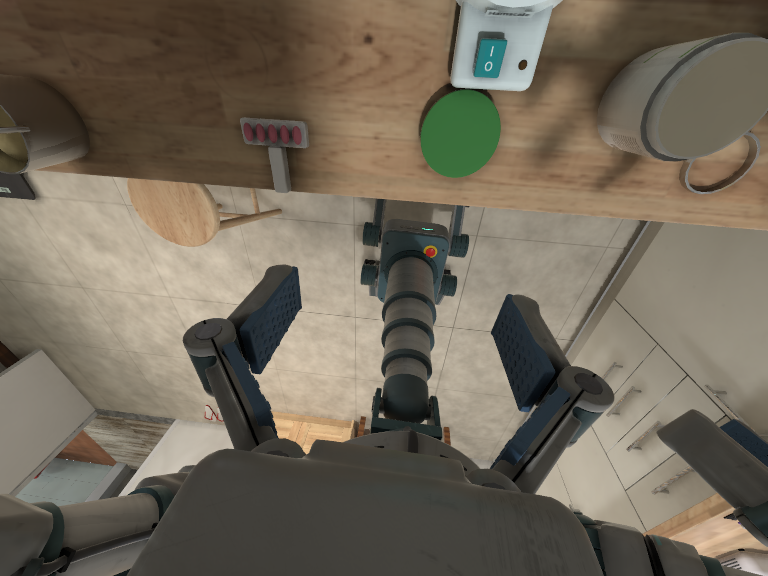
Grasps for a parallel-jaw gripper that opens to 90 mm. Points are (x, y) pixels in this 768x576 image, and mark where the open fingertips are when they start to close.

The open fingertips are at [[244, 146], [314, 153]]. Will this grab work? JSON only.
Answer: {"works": true}

